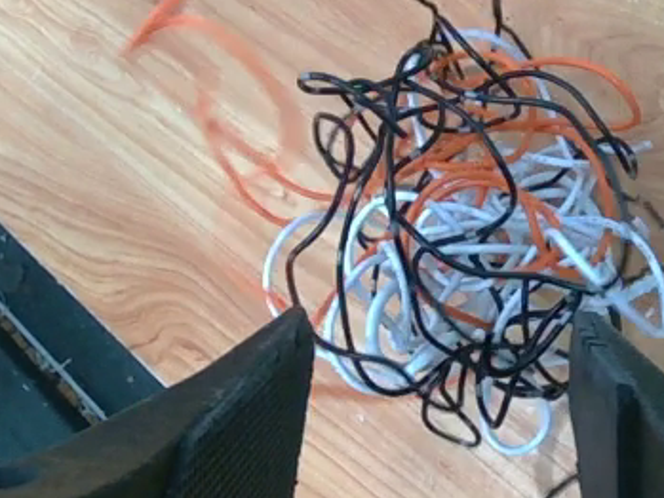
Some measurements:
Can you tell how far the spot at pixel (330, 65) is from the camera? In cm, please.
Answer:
Around 27.9 cm.
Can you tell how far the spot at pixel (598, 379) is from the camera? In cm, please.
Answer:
Around 10.7 cm.
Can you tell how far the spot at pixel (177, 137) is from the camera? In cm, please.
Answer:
Around 31.5 cm.
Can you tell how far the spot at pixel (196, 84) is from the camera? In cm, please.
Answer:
Around 31.3 cm.
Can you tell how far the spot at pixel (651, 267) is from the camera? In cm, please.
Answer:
Around 20.1 cm.
